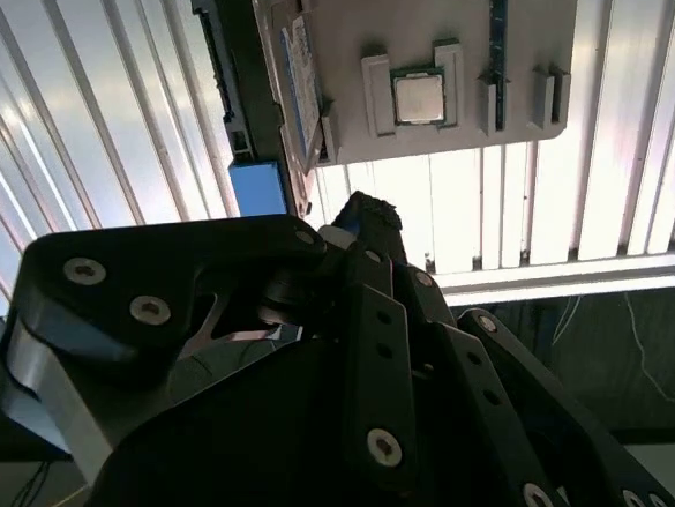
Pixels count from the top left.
When the surface at (605, 44) and the surface at (187, 143) are compared by distance to the camera, the closer is the surface at (605, 44).
The surface at (204, 261) lies at a distance from the surface at (586, 338) of about 165.0 cm.
As far as I can tell, the surface at (542, 210) is 36.4 cm from the camera.
